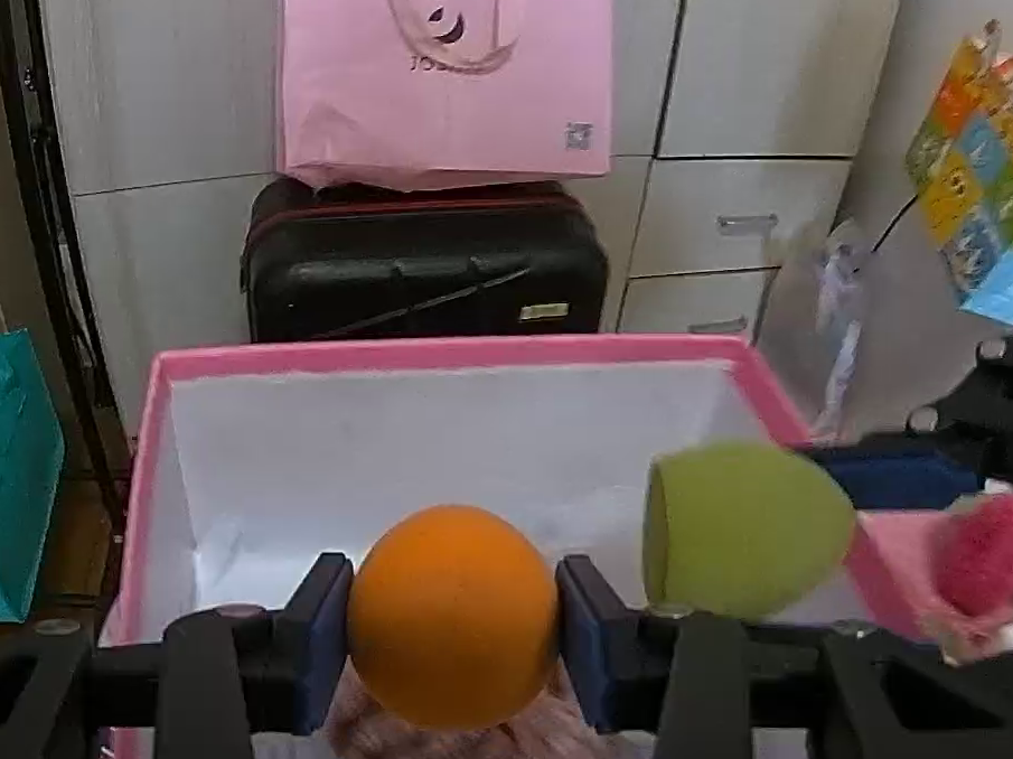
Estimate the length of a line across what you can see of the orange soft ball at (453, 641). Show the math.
Real size ≈ 4.0 cm
Edges: (453, 506), (453, 729)
Size in the image = 729 − 506 = 223 px
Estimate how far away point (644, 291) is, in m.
1.152
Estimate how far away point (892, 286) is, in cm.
104.4
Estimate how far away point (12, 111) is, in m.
0.566
